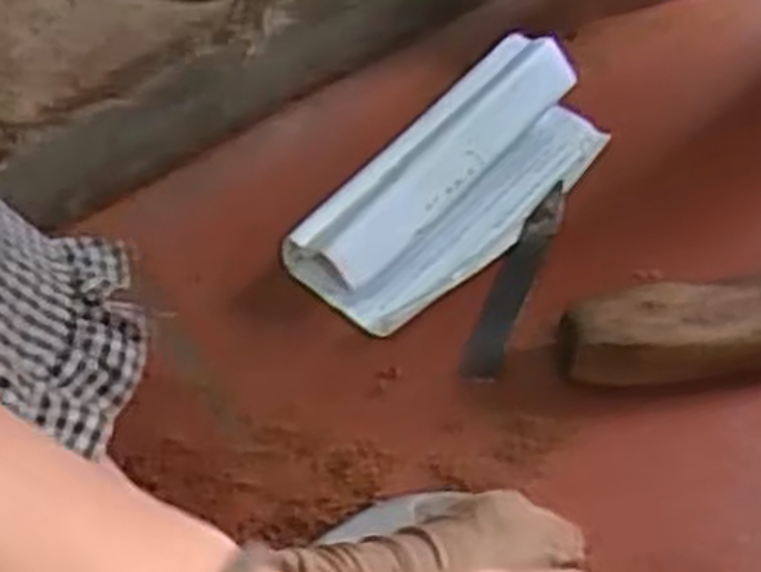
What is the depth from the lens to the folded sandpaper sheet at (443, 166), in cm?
67.3
